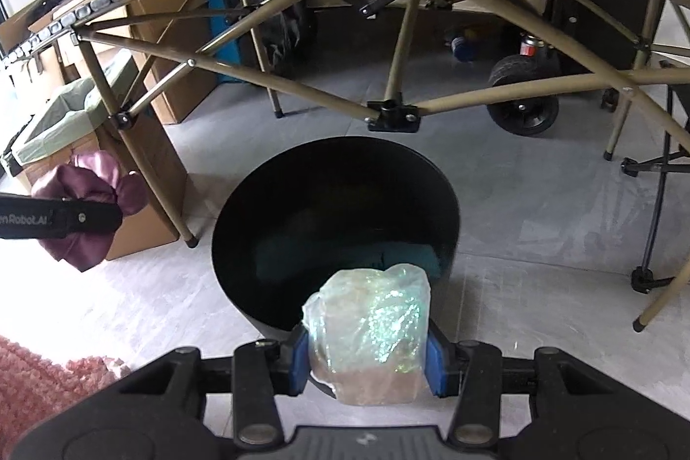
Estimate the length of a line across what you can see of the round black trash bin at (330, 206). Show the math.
Real size ≈ 22.0 cm
Edges: (212, 256), (458, 209)
Apparent size = sqrt((458 - 212)^2 + (256 - 209)^2) = 250 px
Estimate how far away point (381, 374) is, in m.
0.12
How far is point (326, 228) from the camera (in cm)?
46.4
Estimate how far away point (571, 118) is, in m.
0.81
